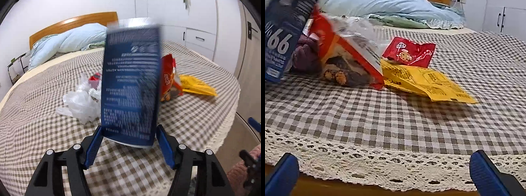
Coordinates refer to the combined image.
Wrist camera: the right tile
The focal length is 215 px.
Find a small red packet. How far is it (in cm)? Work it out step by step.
Location: (408, 51)
Endpoints: (385, 48), (433, 56)
Span in pixels = √((433 - 385)² + (56 - 48)²) = 49 px
Real span ≈ 8.7 cm
Depth = focal length × real span / span in pixels = 215 × 8.7 / 49 = 38.2 cm
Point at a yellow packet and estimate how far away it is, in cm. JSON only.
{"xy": [427, 81], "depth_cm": 27.6}
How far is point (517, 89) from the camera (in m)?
0.33
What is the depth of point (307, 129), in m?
0.18
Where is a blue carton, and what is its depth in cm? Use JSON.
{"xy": [278, 36], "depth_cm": 24.3}
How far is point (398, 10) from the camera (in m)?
1.16
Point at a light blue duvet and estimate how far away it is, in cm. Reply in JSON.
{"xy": [379, 1], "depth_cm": 117.0}
